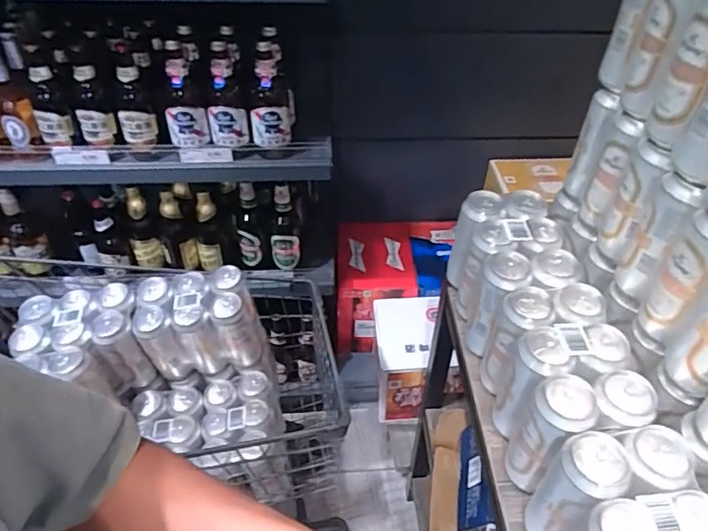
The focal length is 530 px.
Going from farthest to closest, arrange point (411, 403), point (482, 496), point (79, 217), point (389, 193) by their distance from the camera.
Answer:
point (389, 193) → point (411, 403) → point (79, 217) → point (482, 496)

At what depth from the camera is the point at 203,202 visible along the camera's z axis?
1214mm

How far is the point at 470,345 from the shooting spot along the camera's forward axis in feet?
2.580

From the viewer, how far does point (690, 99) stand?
521 mm

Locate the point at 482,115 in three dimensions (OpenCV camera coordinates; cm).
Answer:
(38.4, -44.8, 156.1)

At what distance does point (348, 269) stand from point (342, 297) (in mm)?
92

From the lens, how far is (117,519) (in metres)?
0.383

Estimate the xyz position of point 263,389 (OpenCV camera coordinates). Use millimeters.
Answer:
(-176, 242, 1038)

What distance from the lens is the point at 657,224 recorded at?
57.7 centimetres

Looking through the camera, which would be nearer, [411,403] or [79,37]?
[79,37]

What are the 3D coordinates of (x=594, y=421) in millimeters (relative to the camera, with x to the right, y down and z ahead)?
(246, 159, 531)

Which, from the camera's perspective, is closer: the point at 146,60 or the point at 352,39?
the point at 146,60

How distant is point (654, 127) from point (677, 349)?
9.67 inches

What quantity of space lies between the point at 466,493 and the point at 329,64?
3.427 feet

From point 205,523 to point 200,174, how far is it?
2.765ft

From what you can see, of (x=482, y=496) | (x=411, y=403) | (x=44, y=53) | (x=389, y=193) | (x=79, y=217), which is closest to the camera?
(x=482, y=496)

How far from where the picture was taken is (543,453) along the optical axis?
56.6 centimetres

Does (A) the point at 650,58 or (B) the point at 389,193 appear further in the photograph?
(B) the point at 389,193

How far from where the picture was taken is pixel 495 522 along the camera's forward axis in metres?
0.801

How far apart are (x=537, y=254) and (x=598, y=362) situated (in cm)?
18.1

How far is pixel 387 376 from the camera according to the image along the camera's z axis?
139.4 centimetres

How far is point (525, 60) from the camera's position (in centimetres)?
139.1

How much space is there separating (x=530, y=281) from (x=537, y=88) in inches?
38.74
